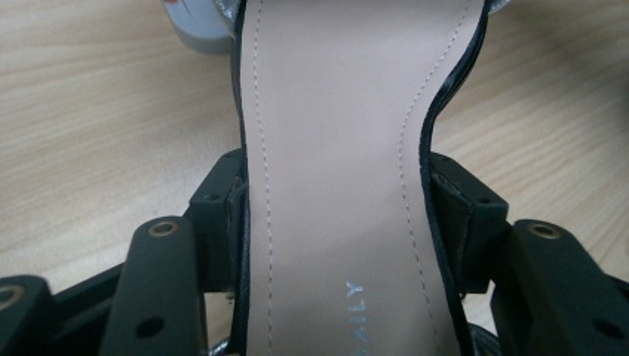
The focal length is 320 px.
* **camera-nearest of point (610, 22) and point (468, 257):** point (468, 257)
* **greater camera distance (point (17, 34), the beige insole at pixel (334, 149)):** point (17, 34)
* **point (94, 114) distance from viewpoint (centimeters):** 16
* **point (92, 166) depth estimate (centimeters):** 15
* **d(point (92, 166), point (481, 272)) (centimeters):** 16
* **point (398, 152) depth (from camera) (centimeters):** 8
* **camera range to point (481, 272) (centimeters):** 7
